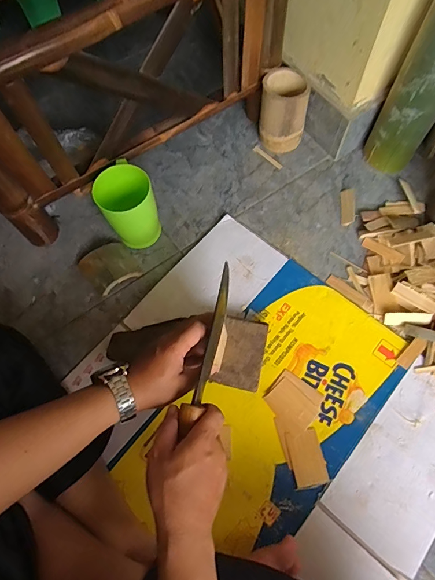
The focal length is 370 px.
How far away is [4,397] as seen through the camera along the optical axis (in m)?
0.463

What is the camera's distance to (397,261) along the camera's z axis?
2.127 ft

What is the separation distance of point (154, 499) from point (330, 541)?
0.279 metres

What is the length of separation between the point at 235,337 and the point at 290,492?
229mm

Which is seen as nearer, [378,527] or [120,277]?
[378,527]

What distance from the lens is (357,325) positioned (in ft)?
2.017

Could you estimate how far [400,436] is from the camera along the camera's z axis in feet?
1.802

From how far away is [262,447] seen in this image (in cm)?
54.9

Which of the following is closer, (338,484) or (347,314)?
(338,484)

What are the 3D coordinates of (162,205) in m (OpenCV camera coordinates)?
(-0.106, -0.163, 0.717)

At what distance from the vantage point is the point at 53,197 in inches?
24.04

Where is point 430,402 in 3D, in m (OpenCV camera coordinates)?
(0.323, 0.170, 0.566)

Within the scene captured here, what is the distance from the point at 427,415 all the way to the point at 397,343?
0.113 metres

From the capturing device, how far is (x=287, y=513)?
1.692ft

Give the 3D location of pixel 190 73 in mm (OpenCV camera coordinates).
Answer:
(-62, -496, 857)

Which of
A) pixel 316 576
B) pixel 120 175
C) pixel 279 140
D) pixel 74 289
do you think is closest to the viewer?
pixel 316 576

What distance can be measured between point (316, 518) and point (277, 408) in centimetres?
15.1

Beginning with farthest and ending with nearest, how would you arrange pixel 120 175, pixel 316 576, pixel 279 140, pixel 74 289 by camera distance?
pixel 279 140 > pixel 74 289 > pixel 120 175 > pixel 316 576

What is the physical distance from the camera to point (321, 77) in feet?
2.222

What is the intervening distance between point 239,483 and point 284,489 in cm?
6.4

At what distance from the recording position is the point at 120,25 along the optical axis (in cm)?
46.9

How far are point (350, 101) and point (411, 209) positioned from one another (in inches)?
8.85

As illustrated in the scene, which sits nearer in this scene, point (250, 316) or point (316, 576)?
point (316, 576)
